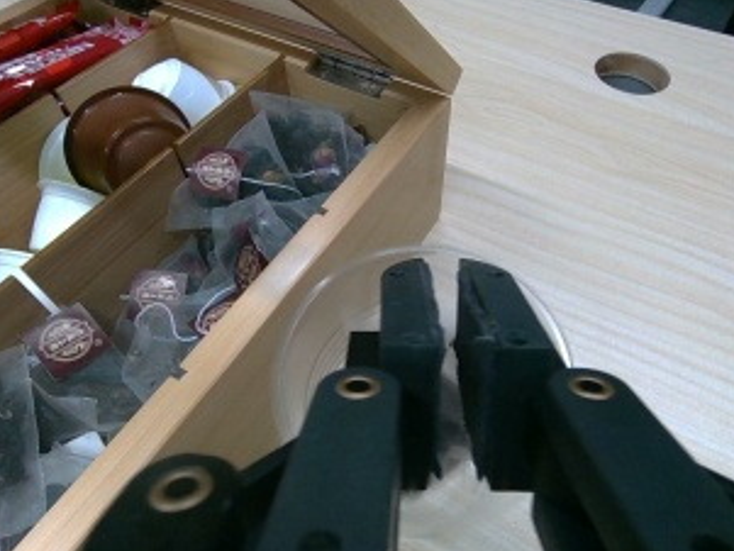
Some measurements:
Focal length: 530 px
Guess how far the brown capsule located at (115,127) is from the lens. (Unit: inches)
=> 8.0in
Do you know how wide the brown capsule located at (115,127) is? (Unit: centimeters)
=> 4.6cm
